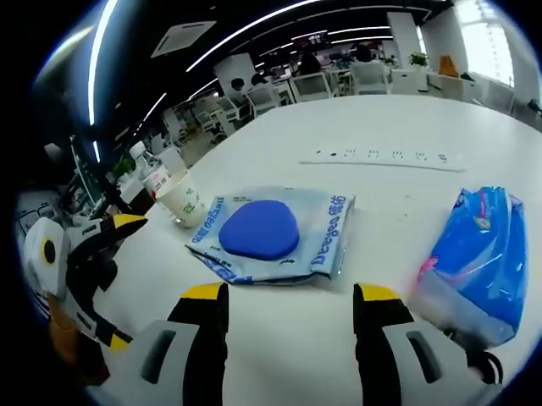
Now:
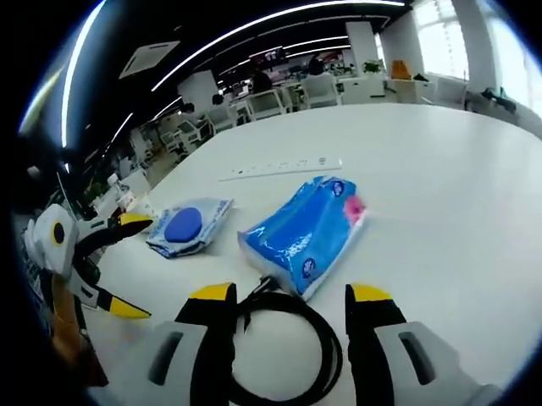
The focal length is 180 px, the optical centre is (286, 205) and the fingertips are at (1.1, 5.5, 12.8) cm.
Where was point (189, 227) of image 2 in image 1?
[275, 236]
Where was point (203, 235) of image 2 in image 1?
[323, 261]
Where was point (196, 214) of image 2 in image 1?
[284, 213]
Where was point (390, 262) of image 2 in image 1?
out of view
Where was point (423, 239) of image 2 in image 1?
out of view
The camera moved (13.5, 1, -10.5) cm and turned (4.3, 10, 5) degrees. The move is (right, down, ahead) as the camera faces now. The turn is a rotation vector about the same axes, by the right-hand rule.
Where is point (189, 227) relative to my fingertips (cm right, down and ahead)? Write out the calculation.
Same point in image 1: (275, 236)
Lens distortion: too large to triangulate
Depth by eye: about 29.0 cm
Right of the camera: about -17.8 cm
Down from the camera: about 4.1 cm
Offset = (right, down, depth) - fingertips = (-17.8, 4.1, 29.0) - (1.1, 5.5, 12.8) = (-18.9, -1.4, 16.2) cm
If I closed now, would that point be between the fingertips? no
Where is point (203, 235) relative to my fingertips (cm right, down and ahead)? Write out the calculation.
Same point in image 1: (323, 261)
Lens distortion: too large to triangulate
Depth by eye: about 25.0 cm
Right of the camera: about -12.7 cm
Down from the camera: about 4.6 cm
Offset = (right, down, depth) - fingertips = (-12.7, 4.6, 25.0) - (1.1, 5.5, 12.8) = (-13.8, -0.9, 12.2) cm
If I closed now, would that point be between the fingertips? no
